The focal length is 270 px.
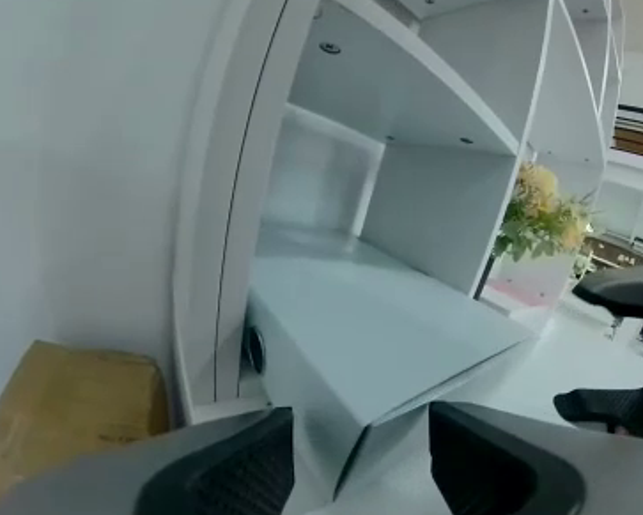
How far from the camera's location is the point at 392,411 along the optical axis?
0.263 ft

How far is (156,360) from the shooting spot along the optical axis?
1.022 ft

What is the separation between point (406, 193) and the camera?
37.1 centimetres

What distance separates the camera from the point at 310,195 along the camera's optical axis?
1.351 ft

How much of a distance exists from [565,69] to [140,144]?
66.0cm

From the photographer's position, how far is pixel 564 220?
0.29 m

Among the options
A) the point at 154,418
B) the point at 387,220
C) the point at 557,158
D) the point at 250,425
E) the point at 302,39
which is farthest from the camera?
the point at 557,158

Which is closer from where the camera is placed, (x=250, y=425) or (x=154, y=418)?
(x=250, y=425)

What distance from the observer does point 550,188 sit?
0.967 feet

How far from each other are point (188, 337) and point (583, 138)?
911 millimetres

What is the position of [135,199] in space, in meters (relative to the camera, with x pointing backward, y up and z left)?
(-0.264, 0.065, 0.201)

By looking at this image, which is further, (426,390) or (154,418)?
(154,418)

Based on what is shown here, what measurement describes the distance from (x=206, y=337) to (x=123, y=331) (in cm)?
23.5

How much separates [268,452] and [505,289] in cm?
86.6

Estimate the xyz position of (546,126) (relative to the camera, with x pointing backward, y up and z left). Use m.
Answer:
(-0.545, 0.374, -0.591)

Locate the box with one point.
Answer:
(69, 413)

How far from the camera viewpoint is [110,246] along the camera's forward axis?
26.3 centimetres

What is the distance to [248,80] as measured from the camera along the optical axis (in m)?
0.11
